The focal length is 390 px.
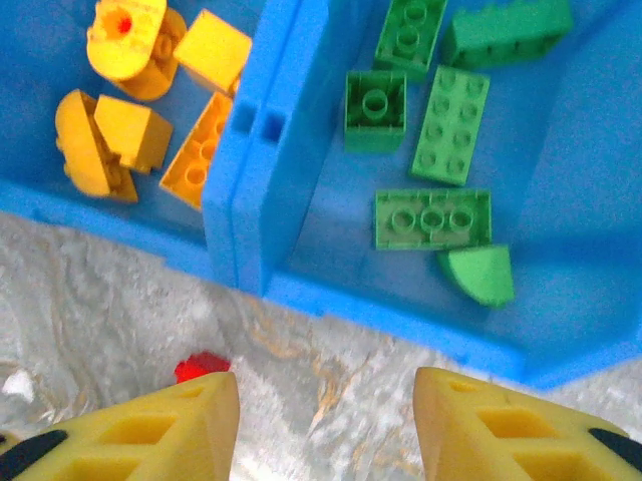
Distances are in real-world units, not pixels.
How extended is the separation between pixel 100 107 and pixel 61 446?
211mm

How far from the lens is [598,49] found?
0.203 m

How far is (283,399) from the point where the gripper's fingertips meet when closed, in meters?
0.163

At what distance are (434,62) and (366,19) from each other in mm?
49

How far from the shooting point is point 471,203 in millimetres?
221

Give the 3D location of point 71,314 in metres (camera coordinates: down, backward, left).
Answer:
(0.047, -0.250, 0.162)

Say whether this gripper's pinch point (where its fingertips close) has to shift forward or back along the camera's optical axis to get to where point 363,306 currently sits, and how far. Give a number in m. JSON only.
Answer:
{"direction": "forward", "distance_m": 0.094}

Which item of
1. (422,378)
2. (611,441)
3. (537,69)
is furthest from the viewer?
(537,69)

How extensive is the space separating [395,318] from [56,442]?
0.147m

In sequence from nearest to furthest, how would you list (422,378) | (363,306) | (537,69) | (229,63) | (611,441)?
(611,441) < (422,378) < (363,306) < (229,63) < (537,69)

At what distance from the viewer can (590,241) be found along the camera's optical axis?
0.160 meters

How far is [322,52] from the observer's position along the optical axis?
149 mm

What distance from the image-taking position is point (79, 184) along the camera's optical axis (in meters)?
0.219

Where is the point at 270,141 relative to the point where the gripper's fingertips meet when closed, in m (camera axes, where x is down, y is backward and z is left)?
(-0.071, -0.048, 0.020)

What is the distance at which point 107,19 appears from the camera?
0.730 feet

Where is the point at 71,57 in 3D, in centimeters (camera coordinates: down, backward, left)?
(-10.7, -22.5, 14.5)

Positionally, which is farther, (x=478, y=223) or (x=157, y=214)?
(x=157, y=214)

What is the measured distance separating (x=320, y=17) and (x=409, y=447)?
0.234 meters

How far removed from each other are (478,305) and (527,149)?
0.325 feet

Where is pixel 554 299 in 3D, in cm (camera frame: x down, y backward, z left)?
(2.6, -17.3, -10.3)

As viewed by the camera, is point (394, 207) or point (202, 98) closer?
point (394, 207)

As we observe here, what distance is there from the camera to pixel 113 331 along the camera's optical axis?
249 mm

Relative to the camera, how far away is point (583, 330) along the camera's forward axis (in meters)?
0.149

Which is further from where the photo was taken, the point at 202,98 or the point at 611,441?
the point at 202,98

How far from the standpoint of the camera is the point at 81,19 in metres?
0.224

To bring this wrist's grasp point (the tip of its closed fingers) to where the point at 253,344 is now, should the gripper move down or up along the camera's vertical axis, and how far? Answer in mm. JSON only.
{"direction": "down", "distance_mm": 29}

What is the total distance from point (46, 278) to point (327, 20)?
0.237 m
